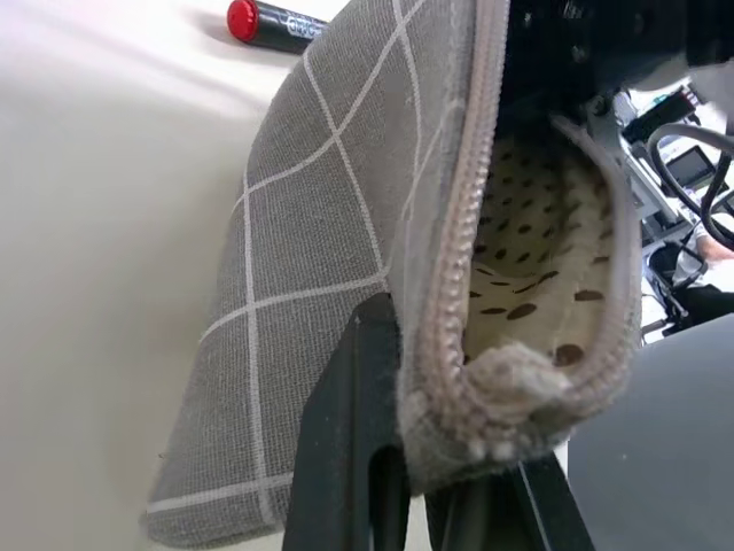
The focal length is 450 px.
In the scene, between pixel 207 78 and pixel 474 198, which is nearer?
pixel 474 198

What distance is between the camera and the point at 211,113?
0.245 metres

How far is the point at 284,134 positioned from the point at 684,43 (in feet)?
0.384

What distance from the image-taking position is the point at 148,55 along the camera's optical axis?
238 mm

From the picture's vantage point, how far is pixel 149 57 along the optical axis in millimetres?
238

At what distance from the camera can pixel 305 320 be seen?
4.08 inches

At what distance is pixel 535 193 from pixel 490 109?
6.1cm

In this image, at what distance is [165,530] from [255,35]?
276 mm

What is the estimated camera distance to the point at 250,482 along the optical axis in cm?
8.2

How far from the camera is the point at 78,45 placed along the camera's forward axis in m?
0.215

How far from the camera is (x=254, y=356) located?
102mm

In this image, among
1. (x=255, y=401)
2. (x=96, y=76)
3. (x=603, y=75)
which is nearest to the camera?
(x=255, y=401)

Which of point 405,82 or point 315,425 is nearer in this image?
point 315,425

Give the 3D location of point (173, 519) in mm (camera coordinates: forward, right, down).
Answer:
(90, -39, 49)

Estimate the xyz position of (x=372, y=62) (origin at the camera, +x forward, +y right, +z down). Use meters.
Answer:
(0.118, 0.001, -0.056)

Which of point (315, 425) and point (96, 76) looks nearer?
point (315, 425)

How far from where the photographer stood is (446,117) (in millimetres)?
66

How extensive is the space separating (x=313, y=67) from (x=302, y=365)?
9.1 cm

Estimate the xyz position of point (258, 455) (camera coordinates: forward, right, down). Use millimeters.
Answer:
(84, -20, 33)

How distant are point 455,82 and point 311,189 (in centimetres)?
6.6

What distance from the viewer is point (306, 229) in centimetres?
12.0

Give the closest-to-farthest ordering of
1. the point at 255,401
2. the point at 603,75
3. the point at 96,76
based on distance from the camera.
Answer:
the point at 255,401 < the point at 603,75 < the point at 96,76

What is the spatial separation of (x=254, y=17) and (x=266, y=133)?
0.565 ft
